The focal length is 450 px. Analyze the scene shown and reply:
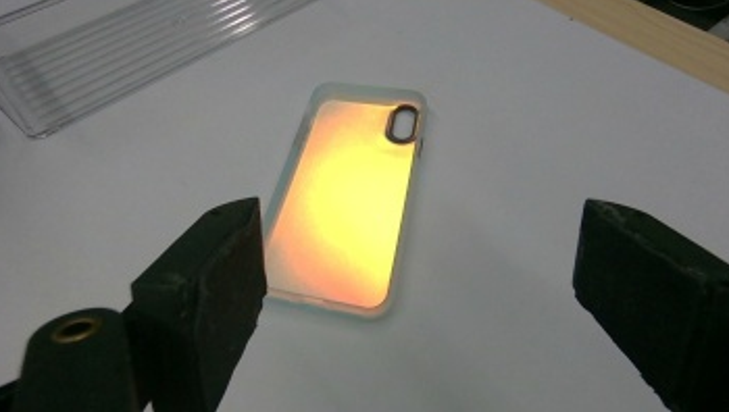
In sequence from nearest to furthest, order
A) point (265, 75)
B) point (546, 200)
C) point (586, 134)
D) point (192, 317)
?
point (192, 317) → point (546, 200) → point (586, 134) → point (265, 75)

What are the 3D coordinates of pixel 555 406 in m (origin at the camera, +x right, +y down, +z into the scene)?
(0.081, 0.085, 0.190)

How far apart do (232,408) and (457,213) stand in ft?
0.470

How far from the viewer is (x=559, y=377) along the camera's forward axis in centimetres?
19.7

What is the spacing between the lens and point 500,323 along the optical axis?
21.1 centimetres

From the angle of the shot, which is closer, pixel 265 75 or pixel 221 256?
pixel 221 256

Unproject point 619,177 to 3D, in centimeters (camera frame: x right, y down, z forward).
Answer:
(14.6, -1.6, 25.3)

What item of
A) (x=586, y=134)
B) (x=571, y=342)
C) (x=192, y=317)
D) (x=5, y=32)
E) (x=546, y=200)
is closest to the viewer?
(x=192, y=317)

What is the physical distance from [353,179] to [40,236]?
168 millimetres

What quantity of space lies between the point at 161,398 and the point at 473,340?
0.538 feet

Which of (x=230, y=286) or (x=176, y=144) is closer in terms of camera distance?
(x=230, y=286)

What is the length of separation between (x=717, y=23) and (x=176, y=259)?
1.751 metres

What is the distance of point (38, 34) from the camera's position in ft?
1.100

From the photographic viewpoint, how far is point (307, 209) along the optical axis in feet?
0.816

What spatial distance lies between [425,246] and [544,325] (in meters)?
0.068

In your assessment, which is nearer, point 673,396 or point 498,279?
point 673,396

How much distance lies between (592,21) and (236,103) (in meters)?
0.290

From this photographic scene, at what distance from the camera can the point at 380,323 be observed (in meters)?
0.213

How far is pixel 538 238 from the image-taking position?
0.234 meters

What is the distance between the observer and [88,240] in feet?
0.794

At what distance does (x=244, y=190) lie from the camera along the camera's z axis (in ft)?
0.843

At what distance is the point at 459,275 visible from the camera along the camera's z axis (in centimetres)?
22.5

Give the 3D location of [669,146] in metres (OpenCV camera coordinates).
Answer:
(0.184, -0.036, 0.264)
